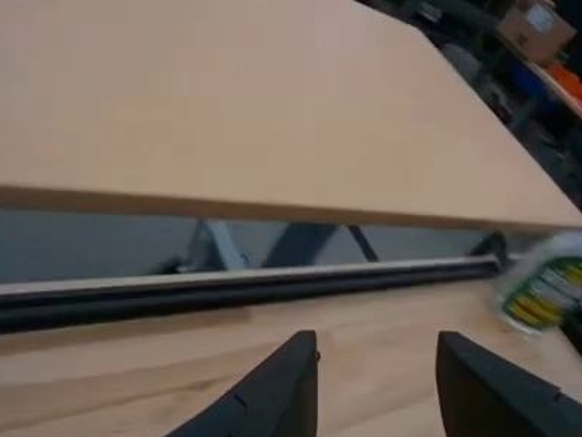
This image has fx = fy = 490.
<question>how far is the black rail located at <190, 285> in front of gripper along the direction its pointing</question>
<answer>~0.279 meters</answer>
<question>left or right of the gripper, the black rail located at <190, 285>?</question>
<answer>left</answer>
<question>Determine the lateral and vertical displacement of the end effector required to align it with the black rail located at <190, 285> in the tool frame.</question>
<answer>left: 0.138 meters and down: 0.092 meters</answer>
